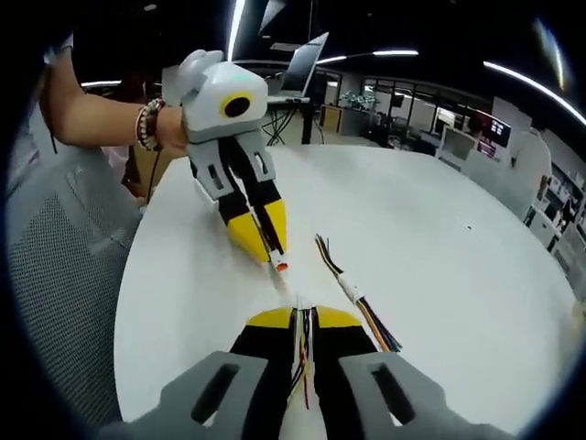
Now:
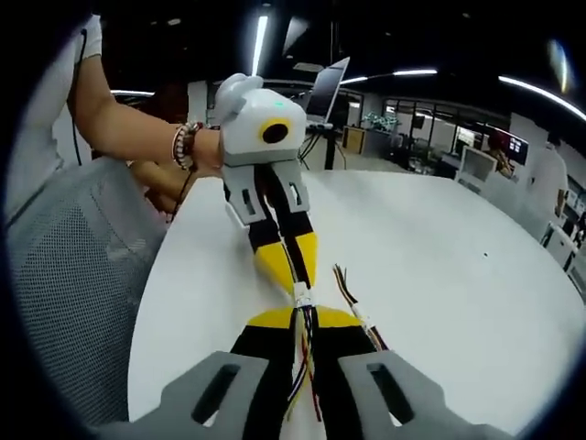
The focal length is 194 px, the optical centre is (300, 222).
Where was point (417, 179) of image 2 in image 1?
[396, 154]
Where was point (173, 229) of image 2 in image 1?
[149, 212]
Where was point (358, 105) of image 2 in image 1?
[336, 84]
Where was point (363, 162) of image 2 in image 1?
[341, 139]
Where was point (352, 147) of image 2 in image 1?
[329, 125]
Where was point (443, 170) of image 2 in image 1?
[422, 148]
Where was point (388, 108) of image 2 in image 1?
[367, 87]
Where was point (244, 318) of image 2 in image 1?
[225, 298]
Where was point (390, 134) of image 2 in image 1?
[368, 112]
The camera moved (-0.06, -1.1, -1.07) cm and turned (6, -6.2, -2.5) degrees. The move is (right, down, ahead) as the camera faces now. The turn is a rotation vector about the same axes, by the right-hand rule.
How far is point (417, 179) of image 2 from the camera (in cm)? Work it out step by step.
Match in image 1: (396, 154)
Lens distortion: too large to triangulate
Depth by eye ≈ 67.3 cm
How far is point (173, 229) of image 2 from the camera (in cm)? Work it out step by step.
Match in image 1: (149, 212)
Lens distortion: too large to triangulate
Depth by eye ≈ 28.8 cm
